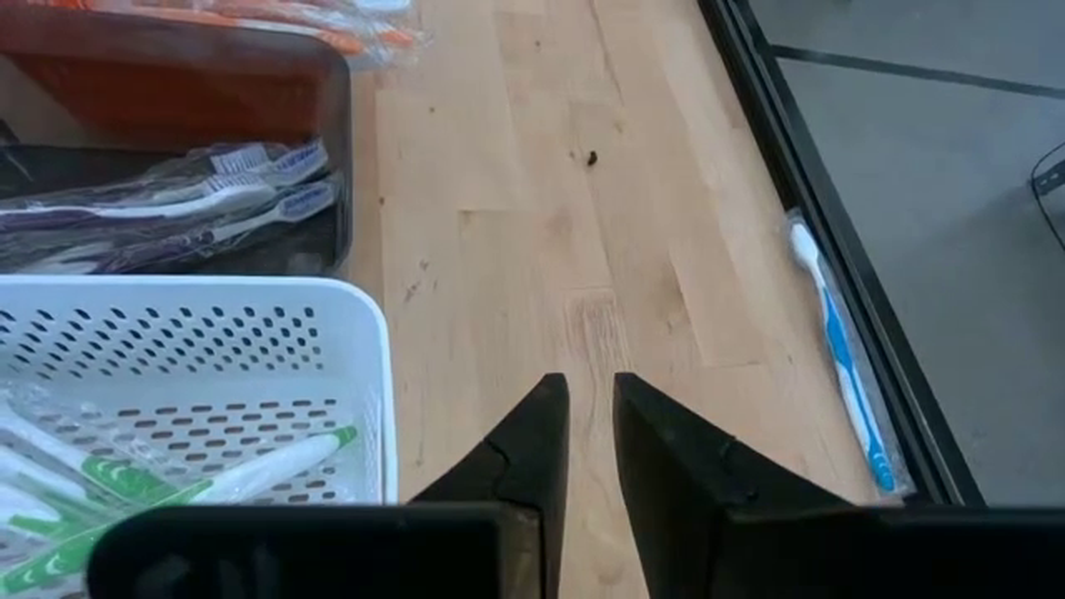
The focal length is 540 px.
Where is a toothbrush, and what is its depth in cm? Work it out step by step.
Pixel: (804, 247)
Opposite edges: (796, 224), (887, 492)
Size in the image = √((887 − 796)² + (492 − 224)²) = 283 px
Actual size ≈ 18.2 cm
Depth = focal length × actual size ÷ size in the image = 540 × 18.2 ÷ 283 = 34.7 cm
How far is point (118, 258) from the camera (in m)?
0.24
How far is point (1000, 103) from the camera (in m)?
2.29
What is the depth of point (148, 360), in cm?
22.8
